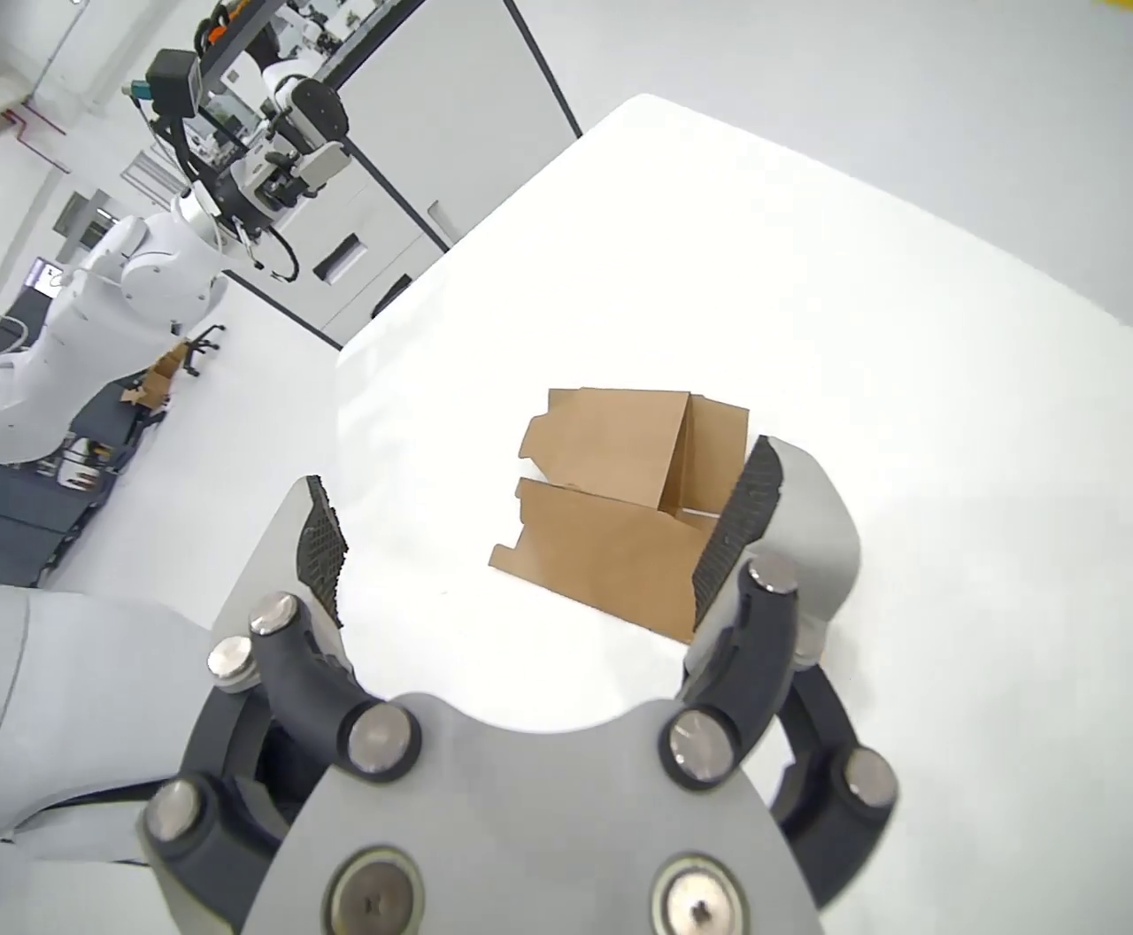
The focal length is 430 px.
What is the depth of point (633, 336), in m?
0.372
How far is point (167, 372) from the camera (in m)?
3.928
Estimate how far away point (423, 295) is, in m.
0.619
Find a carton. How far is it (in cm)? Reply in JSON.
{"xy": [639, 468], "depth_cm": 26.0}
